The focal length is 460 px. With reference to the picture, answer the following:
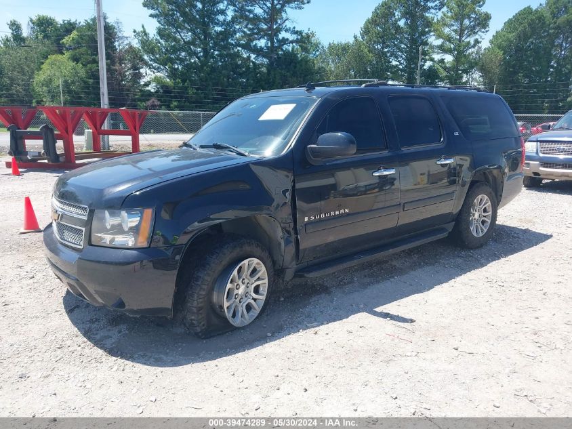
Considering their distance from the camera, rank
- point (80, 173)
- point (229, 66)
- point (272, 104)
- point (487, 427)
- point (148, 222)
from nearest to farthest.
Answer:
point (487, 427)
point (148, 222)
point (80, 173)
point (272, 104)
point (229, 66)

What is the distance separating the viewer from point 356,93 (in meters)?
4.52

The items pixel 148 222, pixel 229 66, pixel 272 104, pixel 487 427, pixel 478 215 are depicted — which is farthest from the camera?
pixel 229 66

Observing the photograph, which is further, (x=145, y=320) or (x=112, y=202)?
(x=145, y=320)

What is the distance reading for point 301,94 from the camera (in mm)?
4465

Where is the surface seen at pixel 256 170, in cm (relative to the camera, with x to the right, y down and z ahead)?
(-23, -35, 365)

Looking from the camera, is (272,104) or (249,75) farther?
(249,75)

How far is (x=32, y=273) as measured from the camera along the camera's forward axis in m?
4.74

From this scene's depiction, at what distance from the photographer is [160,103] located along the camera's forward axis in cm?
3710

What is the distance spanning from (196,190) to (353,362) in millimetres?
1660

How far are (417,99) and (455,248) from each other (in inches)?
79.5

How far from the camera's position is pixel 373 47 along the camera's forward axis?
5402 centimetres

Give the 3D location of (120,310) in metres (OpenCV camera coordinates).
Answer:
(-1.15, 0.67, 3.22)

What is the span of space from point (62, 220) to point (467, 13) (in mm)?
53250

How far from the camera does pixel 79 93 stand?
107 feet

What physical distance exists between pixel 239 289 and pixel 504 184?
4255 mm

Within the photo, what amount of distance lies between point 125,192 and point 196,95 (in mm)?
36882

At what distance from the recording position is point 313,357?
10.9 feet

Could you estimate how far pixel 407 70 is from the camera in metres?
51.7

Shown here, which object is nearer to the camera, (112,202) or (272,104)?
(112,202)

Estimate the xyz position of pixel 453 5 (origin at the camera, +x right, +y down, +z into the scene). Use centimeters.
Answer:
(1762, -2201, 4852)

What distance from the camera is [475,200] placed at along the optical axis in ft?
18.7

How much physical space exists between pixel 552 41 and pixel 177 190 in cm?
6005
